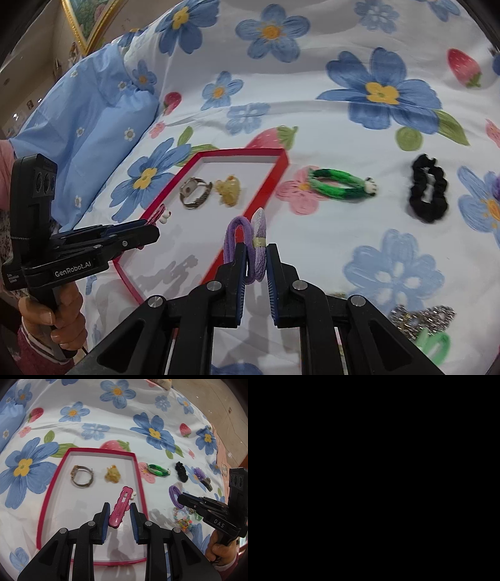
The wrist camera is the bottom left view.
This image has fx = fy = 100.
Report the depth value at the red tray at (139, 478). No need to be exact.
About 232 mm.

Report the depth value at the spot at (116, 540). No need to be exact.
About 159 mm.

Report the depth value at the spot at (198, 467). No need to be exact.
About 383 mm.

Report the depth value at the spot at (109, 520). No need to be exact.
About 106 mm.

